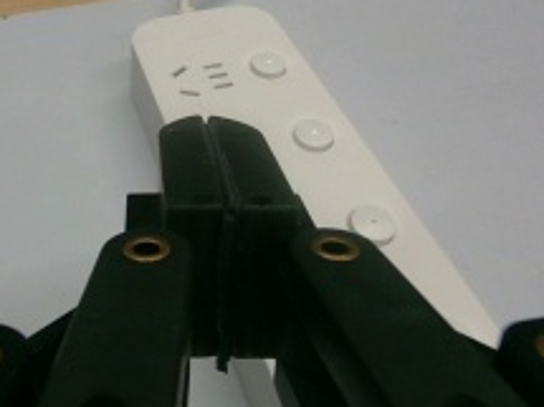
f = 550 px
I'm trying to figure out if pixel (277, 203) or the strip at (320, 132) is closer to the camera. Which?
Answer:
Pixel (277, 203), it seems.
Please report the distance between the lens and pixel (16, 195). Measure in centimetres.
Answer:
21.2 cm, roughly.
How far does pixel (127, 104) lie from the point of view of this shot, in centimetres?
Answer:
25.6 cm or so.
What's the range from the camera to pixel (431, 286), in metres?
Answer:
It's 0.180 m away.
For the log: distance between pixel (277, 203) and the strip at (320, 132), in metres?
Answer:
approx 0.130 m
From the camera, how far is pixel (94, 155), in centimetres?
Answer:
Depth: 23.2 cm.
